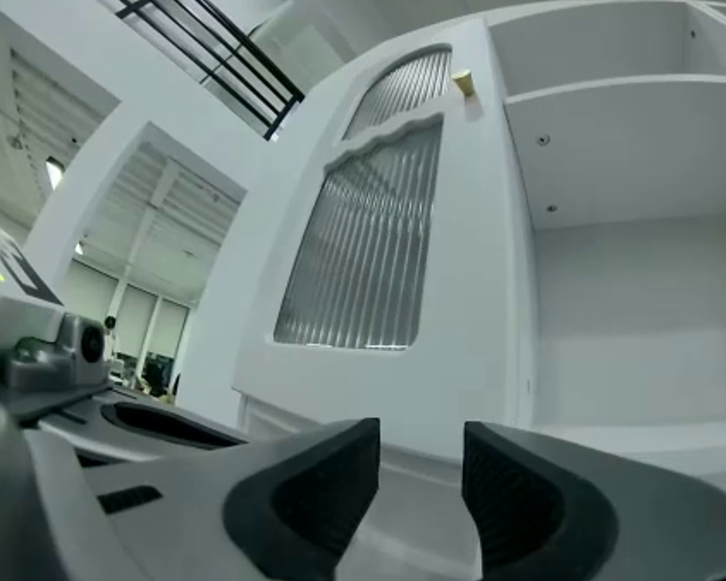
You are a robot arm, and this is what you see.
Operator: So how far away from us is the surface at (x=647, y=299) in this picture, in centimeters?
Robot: Around 22.1cm
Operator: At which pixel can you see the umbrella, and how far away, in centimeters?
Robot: Not in frame
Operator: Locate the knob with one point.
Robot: (x=465, y=85)
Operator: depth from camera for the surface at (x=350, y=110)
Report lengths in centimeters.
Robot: Around 40.6cm
